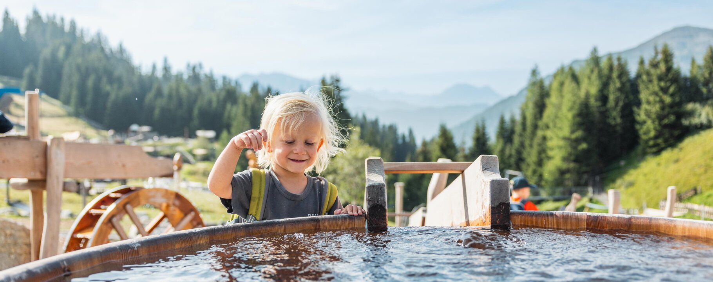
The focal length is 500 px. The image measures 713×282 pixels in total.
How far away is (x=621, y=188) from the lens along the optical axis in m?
56.3

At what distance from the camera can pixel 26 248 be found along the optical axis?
7.69 m

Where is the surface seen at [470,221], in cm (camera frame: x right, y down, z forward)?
(74, 52, 324)

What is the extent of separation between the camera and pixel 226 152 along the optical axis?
2.89 metres

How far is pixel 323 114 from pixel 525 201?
6612 mm

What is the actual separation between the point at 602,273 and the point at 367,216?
4.46ft

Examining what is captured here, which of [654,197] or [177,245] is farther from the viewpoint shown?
[654,197]

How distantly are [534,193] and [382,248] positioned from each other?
6100 centimetres

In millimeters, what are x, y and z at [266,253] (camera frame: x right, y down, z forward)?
(-384, 485, 2143)

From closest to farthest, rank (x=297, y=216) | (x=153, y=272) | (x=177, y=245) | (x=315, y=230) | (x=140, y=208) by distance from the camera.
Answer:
(x=153, y=272)
(x=177, y=245)
(x=315, y=230)
(x=297, y=216)
(x=140, y=208)

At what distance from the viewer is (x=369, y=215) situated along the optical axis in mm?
2861

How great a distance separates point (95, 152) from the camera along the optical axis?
267 inches

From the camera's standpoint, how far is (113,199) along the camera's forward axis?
6.93 meters

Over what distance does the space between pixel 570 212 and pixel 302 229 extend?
1.52 metres

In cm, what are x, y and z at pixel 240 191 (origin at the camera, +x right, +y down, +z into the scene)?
(-75, 33, 326)

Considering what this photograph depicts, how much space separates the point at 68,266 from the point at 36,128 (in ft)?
18.1

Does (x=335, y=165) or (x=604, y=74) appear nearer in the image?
(x=335, y=165)

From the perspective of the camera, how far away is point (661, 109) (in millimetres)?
58250

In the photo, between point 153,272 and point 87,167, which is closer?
point 153,272

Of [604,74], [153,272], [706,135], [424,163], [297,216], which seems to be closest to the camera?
[153,272]

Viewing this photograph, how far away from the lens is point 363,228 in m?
2.86

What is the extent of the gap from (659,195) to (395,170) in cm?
5321

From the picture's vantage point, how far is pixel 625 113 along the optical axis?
64.1 meters
